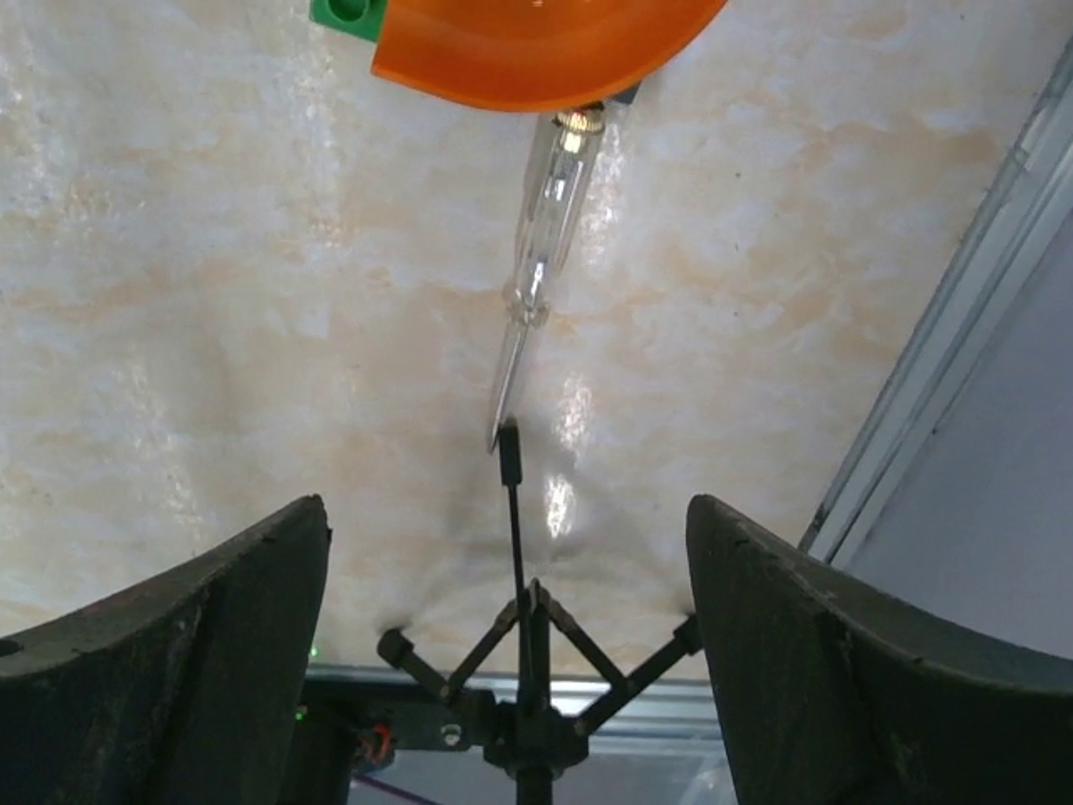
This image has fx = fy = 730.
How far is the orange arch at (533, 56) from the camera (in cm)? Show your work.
Real span ≈ 6.0 cm
Edge pixels: (376, 56), (673, 56)
Span in the image = 673 - 376 = 297 px
Depth = focal length * real span / span in the image = 730 * 6.0 / 297 = 14.7 cm
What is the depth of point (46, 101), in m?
0.199
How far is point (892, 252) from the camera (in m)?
0.230
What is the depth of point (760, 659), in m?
0.104
